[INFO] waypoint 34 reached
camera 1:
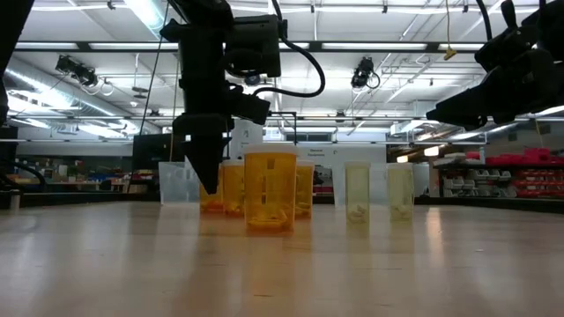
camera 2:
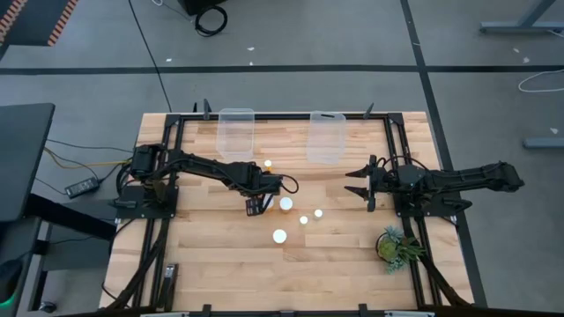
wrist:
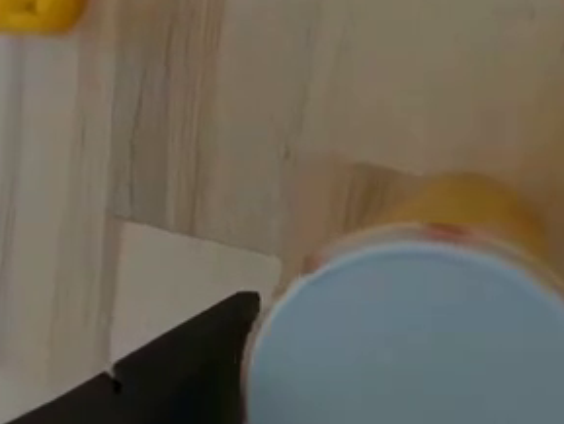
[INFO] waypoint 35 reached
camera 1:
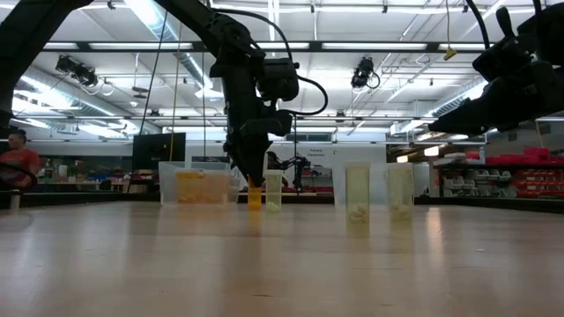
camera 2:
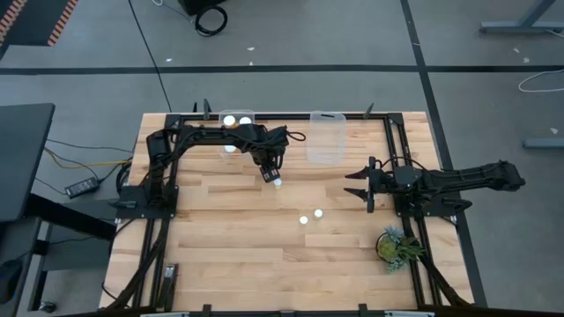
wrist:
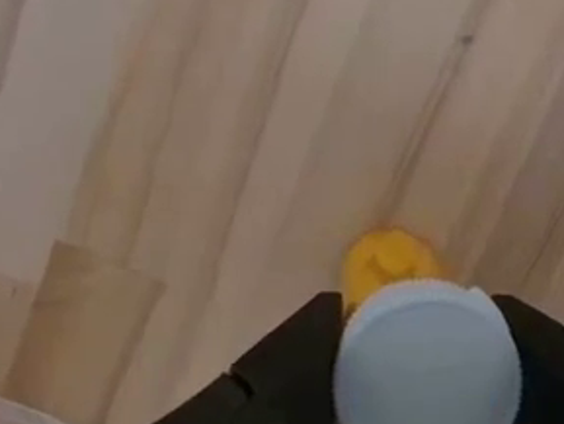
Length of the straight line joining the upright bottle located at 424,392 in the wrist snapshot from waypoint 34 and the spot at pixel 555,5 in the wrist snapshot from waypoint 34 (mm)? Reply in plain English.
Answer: About 86 millimetres apart.
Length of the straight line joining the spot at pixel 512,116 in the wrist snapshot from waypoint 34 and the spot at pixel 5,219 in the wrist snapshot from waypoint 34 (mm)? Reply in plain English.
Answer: It comes to 127 millimetres.
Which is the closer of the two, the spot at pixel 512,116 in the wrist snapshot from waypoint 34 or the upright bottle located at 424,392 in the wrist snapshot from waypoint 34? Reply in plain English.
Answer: The upright bottle located at 424,392 in the wrist snapshot from waypoint 34 is closest.
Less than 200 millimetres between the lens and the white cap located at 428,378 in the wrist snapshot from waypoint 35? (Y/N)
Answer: Y
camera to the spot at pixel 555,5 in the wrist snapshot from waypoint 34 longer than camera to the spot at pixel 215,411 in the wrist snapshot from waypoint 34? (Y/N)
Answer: Y
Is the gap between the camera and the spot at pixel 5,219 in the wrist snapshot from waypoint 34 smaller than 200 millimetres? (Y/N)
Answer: Y
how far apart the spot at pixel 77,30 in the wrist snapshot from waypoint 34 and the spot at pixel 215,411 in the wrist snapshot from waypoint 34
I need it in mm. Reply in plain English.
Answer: About 102 millimetres apart.
